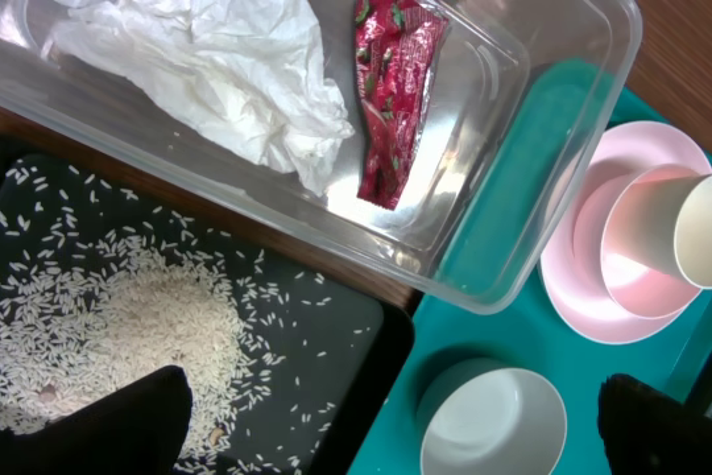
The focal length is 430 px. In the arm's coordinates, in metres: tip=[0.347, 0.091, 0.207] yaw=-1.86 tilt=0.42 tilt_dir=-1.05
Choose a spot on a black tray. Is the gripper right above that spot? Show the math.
Black tray: at (347, 378)
Going straight down, the gripper lands at: (306, 242)
Error right in the picture ≈ 0.028 m
Error up in the picture ≈ -0.106 m
Picture right, in the arm's axes = (cos(yaw), sin(yaw)) = (cos(-1.86), sin(-1.86)) = (-0.285, -0.958)
Picture up, in the arm's axes = (-sin(yaw), cos(yaw)) = (0.958, -0.285)
Move = error right · picture right + error up · picture up = 0.028 · (-0.285, -0.958) + (-0.106) · (0.958, -0.285) = (-0.110, 0.003) m
New position = tip + move = (0.347, 0.091) + (-0.110, 0.003) = (0.237, 0.094) m
Length of the move = √((-0.110)² + 0.003²) = 0.110 m
Lined up (within 0.02 m)? 0.110 ≥ 0.02, so no
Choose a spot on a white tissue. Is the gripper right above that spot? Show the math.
White tissue: at (220, 57)
Going straight down, the gripper lands at: (306, 242)
Error right in the picture ≈ -0.047 m
Error up in the picture ≈ 0.109 m
Picture right, in the arm's axes = (cos(yaw), sin(yaw)) = (cos(-1.86), sin(-1.86)) = (-0.285, -0.958)
Picture up, in the arm's axes = (-sin(yaw), cos(yaw)) = (0.958, -0.285)
Move = error right · picture right + error up · picture up = -0.047 · (-0.285, -0.958) + 0.109 · (0.958, -0.285) = (0.118, 0.014) m
New position = tip + move = (0.347, 0.091) + (0.118, 0.014) = (0.465, 0.105) m
Length of the move = √(0.118² + 0.014²) = 0.119 m
Lined up (within 0.02 m)? 0.119 ≥ 0.02, so no
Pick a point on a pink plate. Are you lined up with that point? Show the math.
Pink plate: at (640, 145)
Going straight down, the gripper lands at: (306, 242)
Error right in the picture ≈ 0.268 m
Error up in the picture ≈ 0.073 m
Picture right, in the arm's axes = (cos(yaw), sin(yaw)) = (cos(-1.86), sin(-1.86)) = (-0.285, -0.958)
Picture up, in the arm's axes = (-sin(yaw), cos(yaw)) = (0.958, -0.285)
Move = error right · picture right + error up · picture up = 0.268 · (-0.285, -0.958) + 0.073 · (0.958, -0.285) = (-0.006, -0.278) m
New position = tip + move = (0.347, 0.091) + (-0.006, -0.278) = (0.341, -0.187) m
Length of the move = √((-0.006)² + (-0.278)²) = 0.278 m
Lined up (within 0.02 m)? 0.278 ≥ 0.02, so no
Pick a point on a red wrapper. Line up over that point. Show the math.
Red wrapper: at (400, 31)
Going straight down, the gripper lands at: (306, 242)
Error right in the picture ≈ 0.054 m
Error up in the picture ≈ 0.132 m
Picture right, in the arm's axes = (cos(yaw), sin(yaw)) = (cos(-1.86), sin(-1.86)) = (-0.285, -0.958)
Picture up, in the arm's axes = (-sin(yaw), cos(yaw)) = (0.958, -0.285)
Move = error right · picture right + error up · picture up = 0.054 · (-0.285, -0.958) + 0.132 · (0.958, -0.285) = (0.111, -0.089) m
New position = tip + move = (0.347, 0.091) + (0.111, -0.089) = (0.458, 0.002) m
Length of the move = √(0.111² + (-0.089)²) = 0.142 m
Lined up before moving (within 0.02 m)? 0.142 ≥ 0.02, so no
